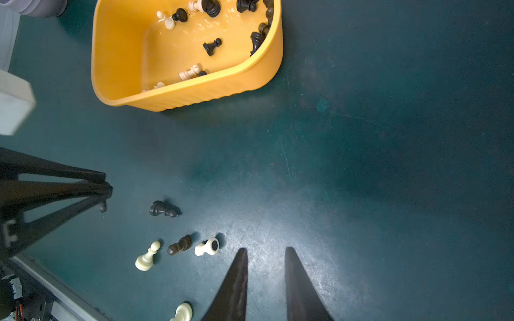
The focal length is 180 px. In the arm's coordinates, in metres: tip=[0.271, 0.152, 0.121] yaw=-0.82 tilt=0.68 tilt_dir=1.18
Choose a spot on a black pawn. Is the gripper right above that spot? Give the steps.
Black pawn: at (209, 47)
Going straight down, the gripper lands at: (293, 220)
Error right in the picture ~ -0.105 m
Error up in the picture ~ 0.207 m
Picture right, in the arm's axes = (cos(yaw), sin(yaw)) = (cos(-0.82), sin(-0.82)) = (0.682, -0.731)
Picture up, in the arm's axes = (-sin(yaw), cos(yaw)) = (0.731, 0.682)
Move = error right * picture right + error up * picture up = -0.105 * (0.682, -0.731) + 0.207 * (0.731, 0.682) = (0.080, 0.218) m
Goal = tip + move = (0.271, 0.152) + (0.080, 0.218) = (0.351, 0.370) m
Distance to move = sqrt(0.080**2 + 0.218**2) = 0.232 m
Lined up (within 0.02 m)? 0.232 >= 0.02, so no
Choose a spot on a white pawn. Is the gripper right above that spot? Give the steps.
White pawn: at (145, 260)
Going straight down, the gripper lands at: (293, 220)
Error right in the picture ~ -0.200 m
Error up in the picture ~ -0.059 m
Picture right, in the arm's axes = (cos(yaw), sin(yaw)) = (cos(-0.82), sin(-0.82)) = (0.682, -0.731)
Picture up, in the arm's axes = (-sin(yaw), cos(yaw)) = (0.731, 0.682)
Move = error right * picture right + error up * picture up = -0.200 * (0.682, -0.731) + (-0.059) * (0.731, 0.682) = (-0.180, 0.106) m
Goal = tip + move = (0.271, 0.152) + (-0.180, 0.106) = (0.091, 0.258) m
Distance to move = sqrt((-0.180)**2 + 0.106**2) = 0.209 m
Lined up (within 0.02 m)? 0.209 >= 0.02, so no
